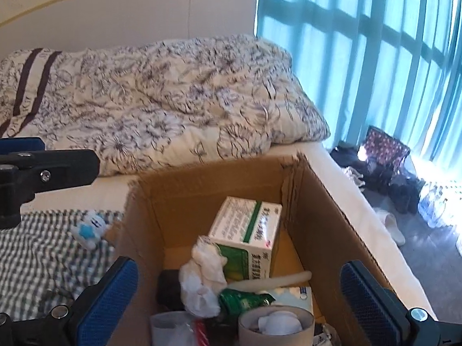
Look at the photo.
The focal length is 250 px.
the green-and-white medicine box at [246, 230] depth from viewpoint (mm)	298
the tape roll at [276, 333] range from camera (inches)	9
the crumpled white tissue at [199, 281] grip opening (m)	0.05
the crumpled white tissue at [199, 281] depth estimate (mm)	253
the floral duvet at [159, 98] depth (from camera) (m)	0.65
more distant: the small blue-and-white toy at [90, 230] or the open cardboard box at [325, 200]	small blue-and-white toy
